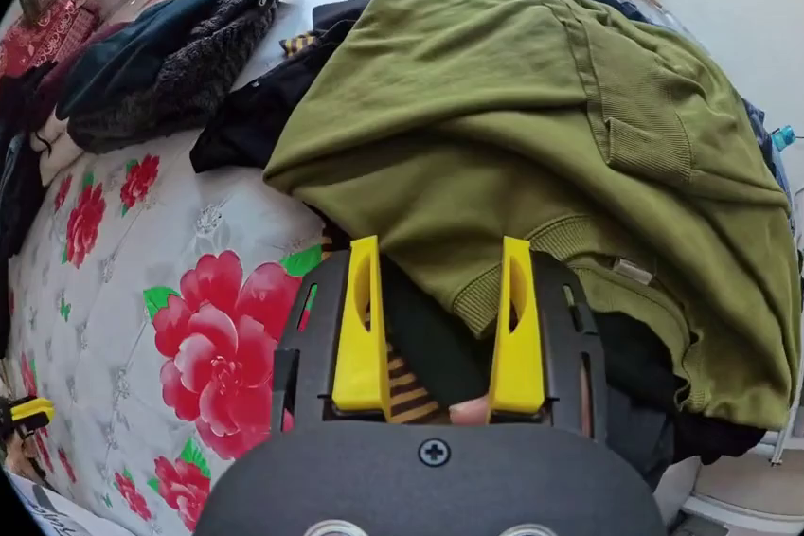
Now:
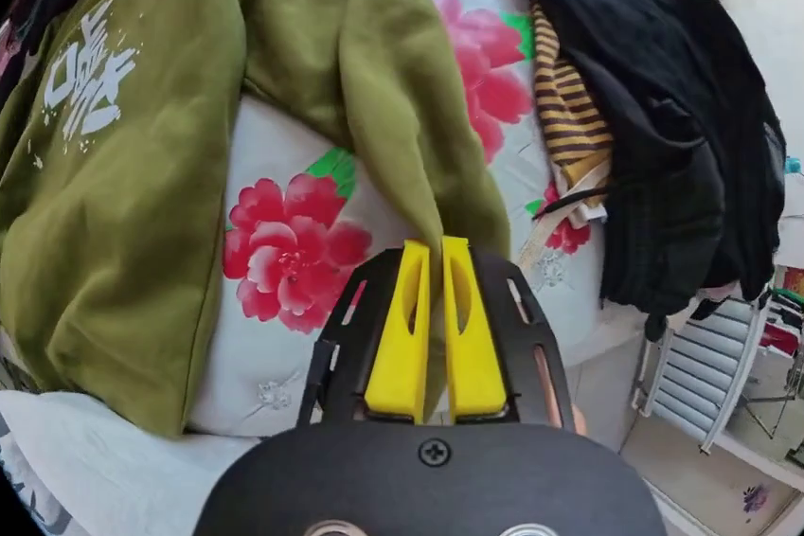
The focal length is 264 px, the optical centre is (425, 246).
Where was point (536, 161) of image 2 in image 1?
hidden
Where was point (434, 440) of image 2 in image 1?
on the gripper
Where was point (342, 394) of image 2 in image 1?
on the gripper
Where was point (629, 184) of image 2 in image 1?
hidden
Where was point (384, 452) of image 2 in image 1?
on the gripper
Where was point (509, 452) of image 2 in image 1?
on the gripper
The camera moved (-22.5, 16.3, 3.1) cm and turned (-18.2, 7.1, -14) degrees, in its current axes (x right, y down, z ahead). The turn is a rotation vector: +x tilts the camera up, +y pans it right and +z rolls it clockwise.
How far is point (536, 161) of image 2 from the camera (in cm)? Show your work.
Match in image 1: hidden, so can't triangulate
Depth by eye ≈ 21.9 cm
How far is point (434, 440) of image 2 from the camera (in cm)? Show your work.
Match in image 1: it moves with the camera, so can't triangulate
Depth by eye ≈ 4.6 cm
